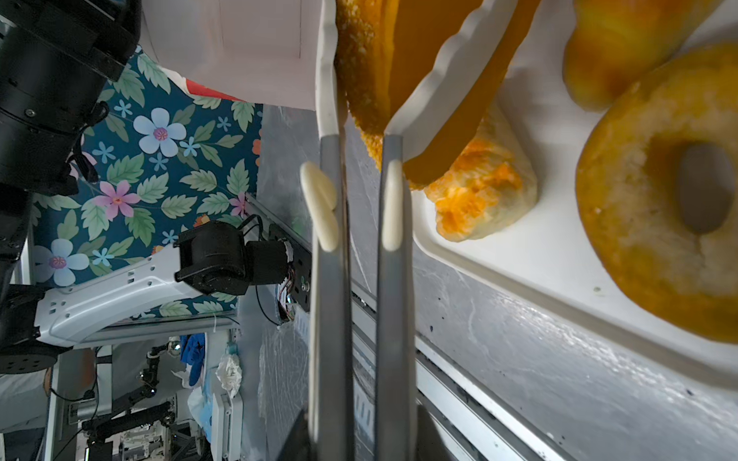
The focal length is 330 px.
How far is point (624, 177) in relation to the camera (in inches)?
5.34

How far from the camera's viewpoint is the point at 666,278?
124 mm

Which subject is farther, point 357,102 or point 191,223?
point 191,223

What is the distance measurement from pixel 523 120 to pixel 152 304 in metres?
0.47

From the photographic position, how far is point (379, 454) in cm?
6.6

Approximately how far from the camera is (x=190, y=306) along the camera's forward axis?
2.561 ft

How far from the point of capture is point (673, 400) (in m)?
0.15

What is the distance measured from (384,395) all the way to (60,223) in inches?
31.86

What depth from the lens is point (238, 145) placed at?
75.5 cm

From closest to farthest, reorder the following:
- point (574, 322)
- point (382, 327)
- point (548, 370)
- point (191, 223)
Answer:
point (382, 327)
point (574, 322)
point (548, 370)
point (191, 223)

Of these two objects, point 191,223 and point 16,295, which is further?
point 191,223

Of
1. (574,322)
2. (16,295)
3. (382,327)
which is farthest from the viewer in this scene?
(16,295)

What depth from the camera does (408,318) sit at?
0.07 meters

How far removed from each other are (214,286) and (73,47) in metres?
0.29

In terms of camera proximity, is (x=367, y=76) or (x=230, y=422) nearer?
(x=367, y=76)

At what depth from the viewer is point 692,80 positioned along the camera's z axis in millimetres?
118

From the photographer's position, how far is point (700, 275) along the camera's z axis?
0.12 meters

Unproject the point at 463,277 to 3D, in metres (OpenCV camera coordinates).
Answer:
(0.070, 0.033, 0.247)

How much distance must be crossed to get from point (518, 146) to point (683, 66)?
78 millimetres

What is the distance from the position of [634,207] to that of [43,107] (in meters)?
0.36

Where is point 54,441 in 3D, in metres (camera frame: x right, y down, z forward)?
(-0.705, 0.441, 0.714)

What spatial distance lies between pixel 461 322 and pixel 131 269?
42.3 cm

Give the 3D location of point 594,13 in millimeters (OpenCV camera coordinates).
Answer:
(95, -86, 144)
